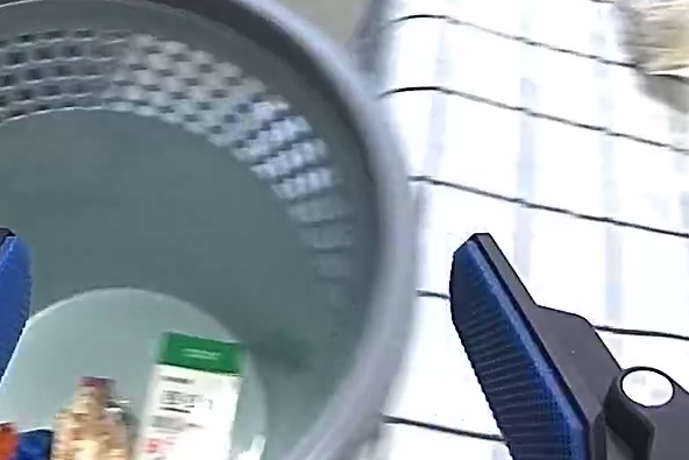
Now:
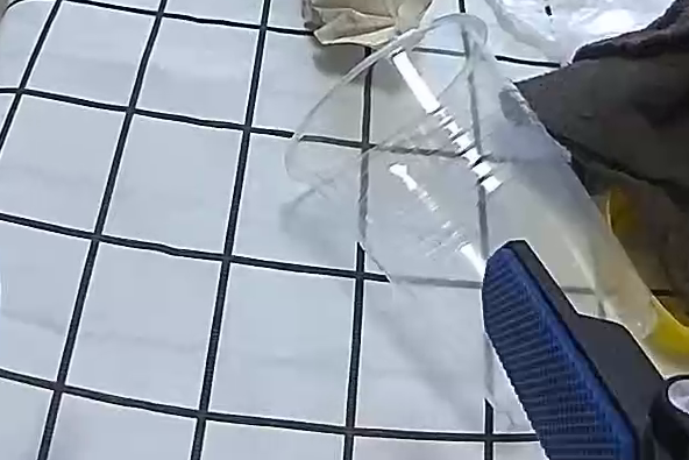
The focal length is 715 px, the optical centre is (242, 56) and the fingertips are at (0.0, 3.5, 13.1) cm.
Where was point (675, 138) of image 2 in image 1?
out of view
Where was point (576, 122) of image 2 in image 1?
out of view
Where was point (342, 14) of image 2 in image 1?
[669, 53]
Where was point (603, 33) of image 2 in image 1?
out of view
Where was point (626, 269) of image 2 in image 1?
out of view
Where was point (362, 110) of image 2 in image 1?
[676, 125]
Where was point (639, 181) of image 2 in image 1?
out of view
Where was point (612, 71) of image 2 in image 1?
out of view
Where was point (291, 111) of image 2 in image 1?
[634, 122]
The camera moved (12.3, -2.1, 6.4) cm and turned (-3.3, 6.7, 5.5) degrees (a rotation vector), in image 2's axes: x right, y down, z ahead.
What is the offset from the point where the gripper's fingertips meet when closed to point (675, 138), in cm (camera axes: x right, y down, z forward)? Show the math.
In image 1: out of view, so can't triangulate
Depth by eye ≈ 19.0 cm
Right of the camera ≈ 13.3 cm
Down from the camera ≈ 2.5 cm
Offset = (right, down, depth) − fingertips = (13.3, 2.5, 19.0) − (0.0, 3.5, 13.1) = (13.3, -1.0, 5.9) cm
If I closed now, would that point be between the fingertips? no
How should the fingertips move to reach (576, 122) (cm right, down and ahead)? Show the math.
In image 1: out of view, so can't triangulate
Depth by eye ≈ 19.7 cm
Right of the camera ≈ 10.0 cm
Down from the camera ≈ 2.0 cm
Offset = (right, down, depth) − fingertips = (10.0, 2.0, 19.7) − (0.0, 3.5, 13.1) = (10.0, -1.5, 6.6) cm
If I closed now, would that point be between the fingertips? no
